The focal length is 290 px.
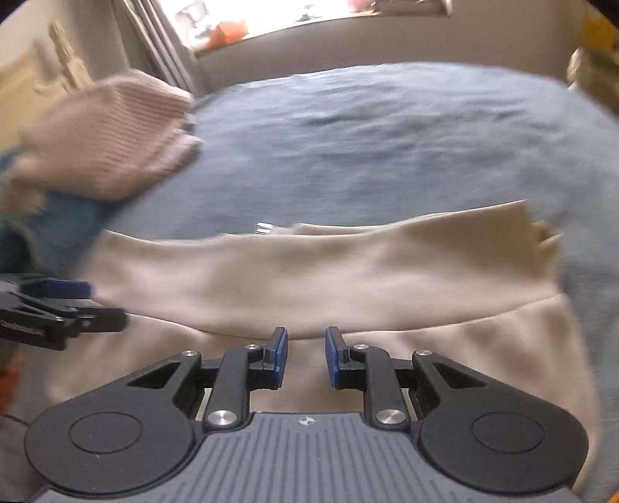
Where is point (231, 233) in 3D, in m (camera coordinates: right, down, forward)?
(-0.078, -0.033, 0.284)

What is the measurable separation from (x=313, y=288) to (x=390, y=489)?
0.417 ft

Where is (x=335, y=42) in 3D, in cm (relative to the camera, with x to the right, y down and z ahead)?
(13.2, -110.1, 110.5)

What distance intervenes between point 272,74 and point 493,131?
137.8cm

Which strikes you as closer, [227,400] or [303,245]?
[227,400]

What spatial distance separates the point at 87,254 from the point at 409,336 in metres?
0.459

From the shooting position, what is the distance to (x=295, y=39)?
1.132 meters

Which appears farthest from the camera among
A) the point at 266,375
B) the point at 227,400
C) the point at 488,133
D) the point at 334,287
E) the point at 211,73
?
the point at 211,73

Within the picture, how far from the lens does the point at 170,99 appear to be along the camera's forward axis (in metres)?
0.515

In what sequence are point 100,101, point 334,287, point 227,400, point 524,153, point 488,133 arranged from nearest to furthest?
1. point 227,400
2. point 334,287
3. point 524,153
4. point 488,133
5. point 100,101

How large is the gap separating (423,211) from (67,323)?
28.1 centimetres

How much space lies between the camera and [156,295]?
0.202 m

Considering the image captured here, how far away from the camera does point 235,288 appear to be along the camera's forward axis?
0.170m

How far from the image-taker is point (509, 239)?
0.142 metres

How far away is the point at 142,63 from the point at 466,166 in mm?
1640

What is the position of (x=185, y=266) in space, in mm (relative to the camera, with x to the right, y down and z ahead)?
(-90, 0, 197)

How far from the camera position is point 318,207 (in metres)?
0.279

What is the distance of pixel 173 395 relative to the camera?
2.45 inches

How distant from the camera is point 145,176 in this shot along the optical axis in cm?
43.2

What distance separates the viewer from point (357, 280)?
15.9cm

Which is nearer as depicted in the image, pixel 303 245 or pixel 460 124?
pixel 303 245

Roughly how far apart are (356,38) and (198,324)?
148.4cm

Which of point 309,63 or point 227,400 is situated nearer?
point 227,400
